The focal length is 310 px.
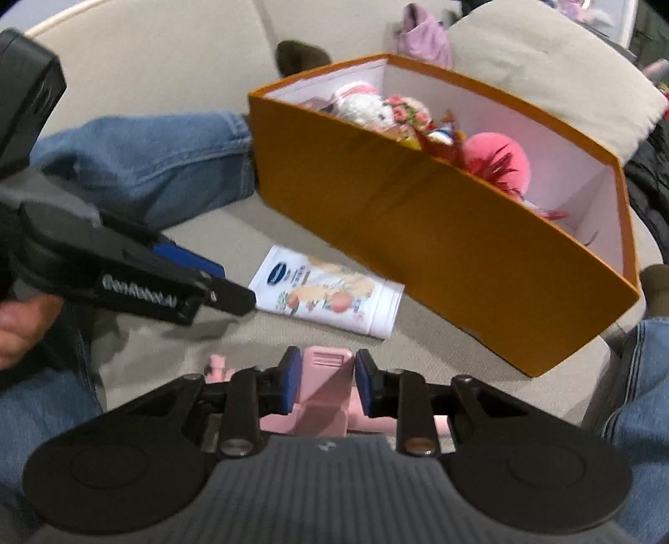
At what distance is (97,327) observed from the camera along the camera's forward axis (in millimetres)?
223

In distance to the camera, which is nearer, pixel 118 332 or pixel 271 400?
pixel 271 400

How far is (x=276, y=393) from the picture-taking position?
3.51 inches

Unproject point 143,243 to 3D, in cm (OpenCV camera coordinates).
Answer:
(-12.2, -2.5, 17.0)

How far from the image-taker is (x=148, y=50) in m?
0.253

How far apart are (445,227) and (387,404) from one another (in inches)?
4.62

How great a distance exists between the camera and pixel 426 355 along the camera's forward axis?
0.704ft

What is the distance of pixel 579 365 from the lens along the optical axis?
0.689 feet

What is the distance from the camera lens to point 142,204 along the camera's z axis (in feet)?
0.752

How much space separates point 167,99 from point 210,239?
20.7 centimetres

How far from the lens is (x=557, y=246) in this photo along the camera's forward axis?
0.128 metres

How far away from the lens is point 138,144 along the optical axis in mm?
214

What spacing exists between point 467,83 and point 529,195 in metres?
0.149

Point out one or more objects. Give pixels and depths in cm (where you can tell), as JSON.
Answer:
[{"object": "pink selfie stick", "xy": [325, 391], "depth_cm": 14.0}, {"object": "pink round plush", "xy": [497, 157]}, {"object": "white plush toy", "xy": [361, 105], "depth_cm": 26.9}]

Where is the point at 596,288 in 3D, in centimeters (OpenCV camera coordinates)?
(13.8, 0.3, 12.2)

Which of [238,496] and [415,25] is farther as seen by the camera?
[415,25]

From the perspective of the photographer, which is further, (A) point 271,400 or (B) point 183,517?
(A) point 271,400

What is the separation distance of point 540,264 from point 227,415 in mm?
161
